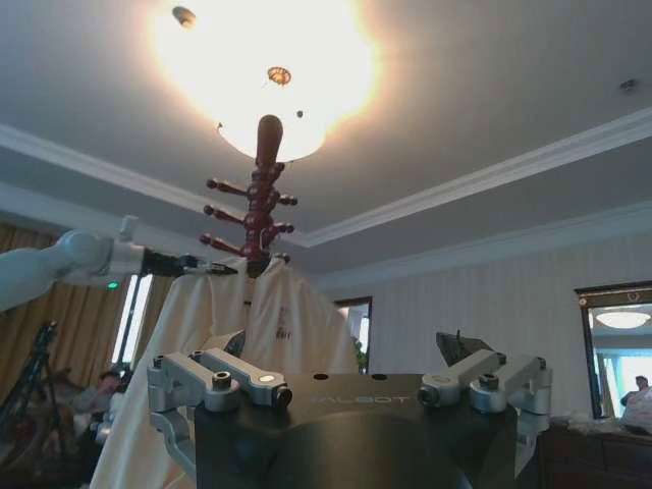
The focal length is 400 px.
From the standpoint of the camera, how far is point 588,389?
9.794 ft

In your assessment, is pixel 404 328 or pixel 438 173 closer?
pixel 438 173

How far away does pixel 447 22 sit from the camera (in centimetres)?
183.2

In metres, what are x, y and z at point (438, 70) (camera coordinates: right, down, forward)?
(0.622, -0.937, 2.115)

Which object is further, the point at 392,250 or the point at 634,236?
the point at 392,250

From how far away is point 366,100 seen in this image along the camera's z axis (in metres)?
2.394

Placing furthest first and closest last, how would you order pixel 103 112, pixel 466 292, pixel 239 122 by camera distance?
pixel 466 292 → pixel 103 112 → pixel 239 122

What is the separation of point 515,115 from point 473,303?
6.855ft

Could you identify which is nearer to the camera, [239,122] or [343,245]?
[239,122]

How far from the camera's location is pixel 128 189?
3.586 metres

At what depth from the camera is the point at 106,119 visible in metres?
2.784

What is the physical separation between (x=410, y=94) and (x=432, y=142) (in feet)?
1.736

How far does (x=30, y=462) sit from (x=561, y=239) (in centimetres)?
466.6

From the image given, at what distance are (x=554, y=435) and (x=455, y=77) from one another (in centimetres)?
238.1

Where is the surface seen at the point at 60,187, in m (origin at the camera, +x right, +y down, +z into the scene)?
(-2.448, -0.548, 3.704)

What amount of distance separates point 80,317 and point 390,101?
13.743ft

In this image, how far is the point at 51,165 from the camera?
326.1 centimetres

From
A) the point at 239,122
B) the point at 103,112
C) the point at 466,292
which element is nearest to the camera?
the point at 239,122

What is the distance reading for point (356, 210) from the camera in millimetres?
3914

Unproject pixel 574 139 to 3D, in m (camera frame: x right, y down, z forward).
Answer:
(1.621, -0.690, 2.542)

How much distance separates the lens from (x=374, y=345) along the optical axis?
4849 mm

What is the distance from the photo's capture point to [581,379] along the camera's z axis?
3043 millimetres

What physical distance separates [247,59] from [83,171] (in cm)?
206.1
